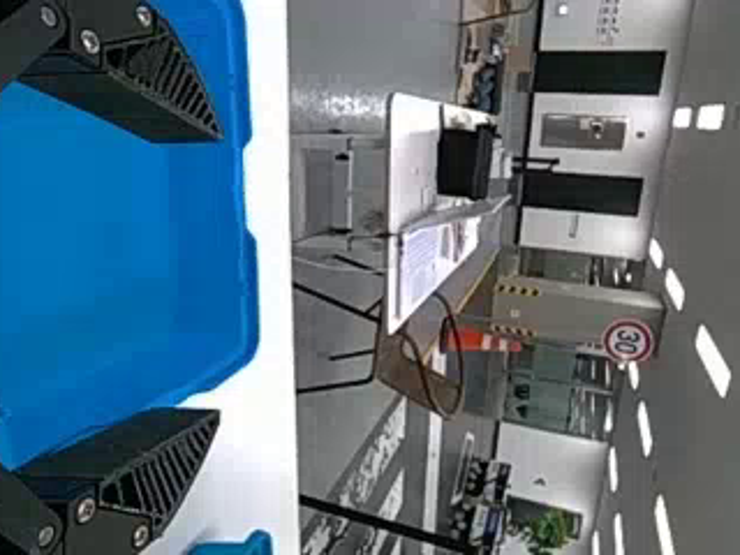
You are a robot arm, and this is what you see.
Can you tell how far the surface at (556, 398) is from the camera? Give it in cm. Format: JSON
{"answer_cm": 948.9}
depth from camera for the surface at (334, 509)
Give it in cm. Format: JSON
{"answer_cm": 206.3}
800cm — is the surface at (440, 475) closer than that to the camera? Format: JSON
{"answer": true}
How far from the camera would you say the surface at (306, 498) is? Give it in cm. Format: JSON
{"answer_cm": 210.2}
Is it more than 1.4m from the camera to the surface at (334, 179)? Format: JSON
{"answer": true}
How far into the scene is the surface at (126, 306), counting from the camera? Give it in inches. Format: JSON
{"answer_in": 17.2}
